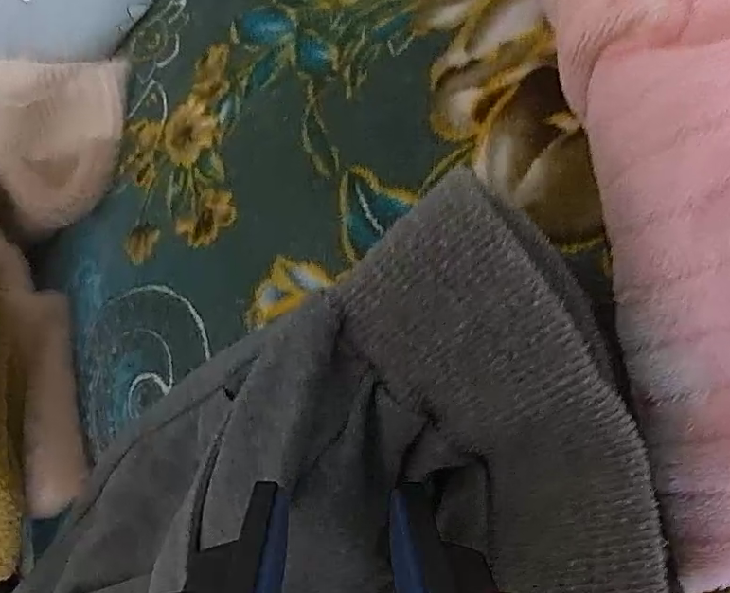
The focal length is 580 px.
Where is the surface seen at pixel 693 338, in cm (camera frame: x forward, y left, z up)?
(10.8, -6.9, -0.8)

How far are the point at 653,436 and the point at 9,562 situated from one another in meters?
0.403

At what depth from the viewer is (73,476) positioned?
0.326m

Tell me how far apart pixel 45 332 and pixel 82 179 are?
0.102 m

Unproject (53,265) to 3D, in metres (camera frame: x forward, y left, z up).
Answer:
(0.378, 0.225, 0.026)

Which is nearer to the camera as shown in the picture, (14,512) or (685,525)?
(685,525)

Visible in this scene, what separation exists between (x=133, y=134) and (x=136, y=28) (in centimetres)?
8.9

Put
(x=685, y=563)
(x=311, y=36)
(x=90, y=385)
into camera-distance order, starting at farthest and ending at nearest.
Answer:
(x=90, y=385) > (x=311, y=36) > (x=685, y=563)

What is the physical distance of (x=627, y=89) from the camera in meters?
0.116

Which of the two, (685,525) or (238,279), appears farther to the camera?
(238,279)

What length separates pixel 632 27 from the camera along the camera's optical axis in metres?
0.113

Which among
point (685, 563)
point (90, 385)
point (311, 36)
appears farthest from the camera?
point (90, 385)

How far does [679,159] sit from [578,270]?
0.080 metres

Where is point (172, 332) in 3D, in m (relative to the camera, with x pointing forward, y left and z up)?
(0.295, 0.101, -0.018)

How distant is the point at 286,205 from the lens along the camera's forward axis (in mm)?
260

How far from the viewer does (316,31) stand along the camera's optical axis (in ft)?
0.860

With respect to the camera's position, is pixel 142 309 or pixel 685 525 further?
pixel 142 309

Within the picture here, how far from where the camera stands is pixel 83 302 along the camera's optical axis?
0.349 meters

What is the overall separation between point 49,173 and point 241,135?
157mm

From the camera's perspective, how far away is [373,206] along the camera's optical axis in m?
0.233

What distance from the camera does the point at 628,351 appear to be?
0.430ft

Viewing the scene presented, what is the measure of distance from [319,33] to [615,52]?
0.178 meters

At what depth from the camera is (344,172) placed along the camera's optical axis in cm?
24.4
